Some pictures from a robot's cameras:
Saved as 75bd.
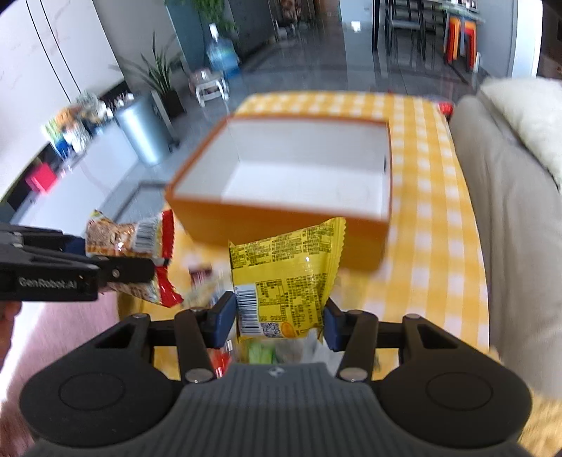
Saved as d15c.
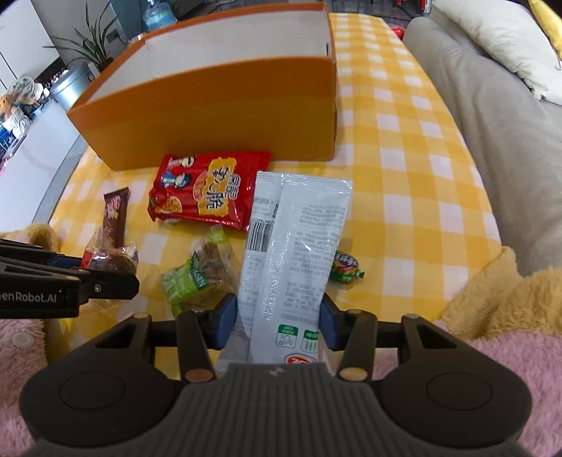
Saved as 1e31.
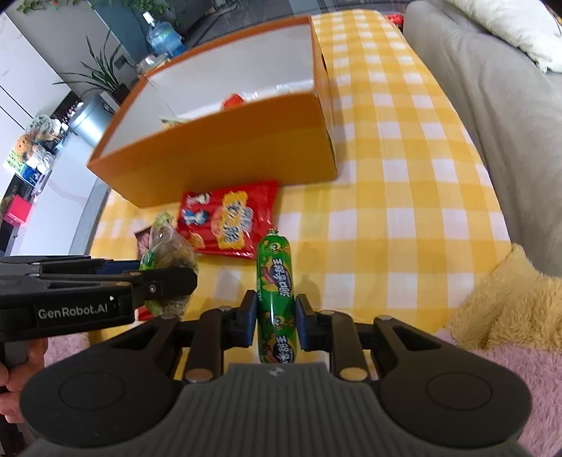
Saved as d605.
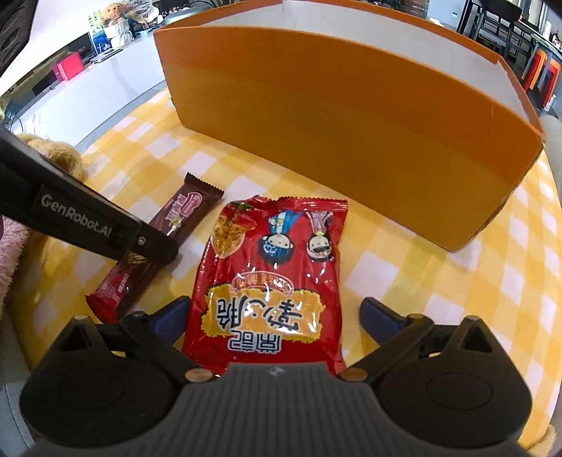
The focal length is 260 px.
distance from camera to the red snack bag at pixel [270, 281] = 5 inches
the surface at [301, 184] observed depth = 8 inches
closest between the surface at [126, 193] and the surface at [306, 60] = the surface at [306, 60]
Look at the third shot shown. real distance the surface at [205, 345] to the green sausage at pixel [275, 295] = 3 inches
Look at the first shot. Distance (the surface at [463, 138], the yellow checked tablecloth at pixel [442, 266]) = 24 inches
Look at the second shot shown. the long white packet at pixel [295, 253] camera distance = 5 inches
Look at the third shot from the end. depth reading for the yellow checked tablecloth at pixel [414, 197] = 9 inches
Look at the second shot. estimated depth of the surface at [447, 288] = 7 inches
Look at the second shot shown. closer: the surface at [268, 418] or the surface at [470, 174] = the surface at [268, 418]
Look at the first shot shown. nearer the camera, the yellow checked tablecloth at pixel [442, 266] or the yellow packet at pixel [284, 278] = the yellow packet
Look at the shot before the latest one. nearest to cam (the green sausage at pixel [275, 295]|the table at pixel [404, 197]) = the green sausage
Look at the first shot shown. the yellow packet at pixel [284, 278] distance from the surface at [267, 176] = 16 inches
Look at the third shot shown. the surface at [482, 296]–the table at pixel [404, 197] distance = 5 inches
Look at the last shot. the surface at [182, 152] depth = 9 inches
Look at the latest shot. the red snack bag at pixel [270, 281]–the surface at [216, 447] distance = 4 inches
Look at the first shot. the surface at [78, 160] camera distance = 44 inches
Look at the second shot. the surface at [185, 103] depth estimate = 8 inches
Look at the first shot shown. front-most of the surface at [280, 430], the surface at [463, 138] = the surface at [280, 430]
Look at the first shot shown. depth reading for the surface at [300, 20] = 150 inches
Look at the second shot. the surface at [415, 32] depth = 22 inches
